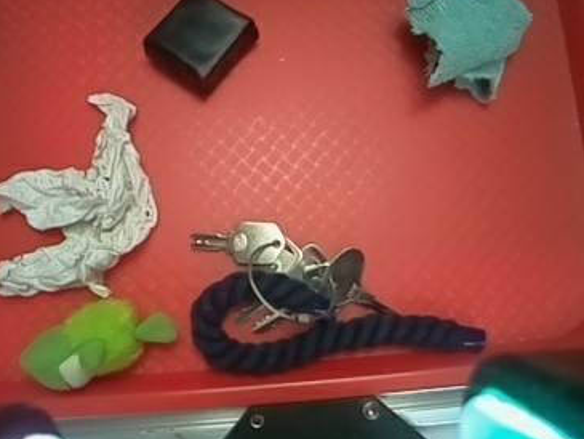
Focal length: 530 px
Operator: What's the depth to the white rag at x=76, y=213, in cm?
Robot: 27.2 centimeters.
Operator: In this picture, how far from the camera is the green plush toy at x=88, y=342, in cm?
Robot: 26.2 centimeters.
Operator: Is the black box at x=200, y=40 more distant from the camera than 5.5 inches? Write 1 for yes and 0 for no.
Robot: 1
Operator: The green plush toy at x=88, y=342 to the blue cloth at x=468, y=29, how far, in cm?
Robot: 25.3 centimeters.
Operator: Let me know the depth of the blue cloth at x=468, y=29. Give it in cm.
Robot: 27.7 centimeters.
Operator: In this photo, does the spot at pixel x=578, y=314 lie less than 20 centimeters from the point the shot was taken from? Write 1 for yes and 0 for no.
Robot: 0
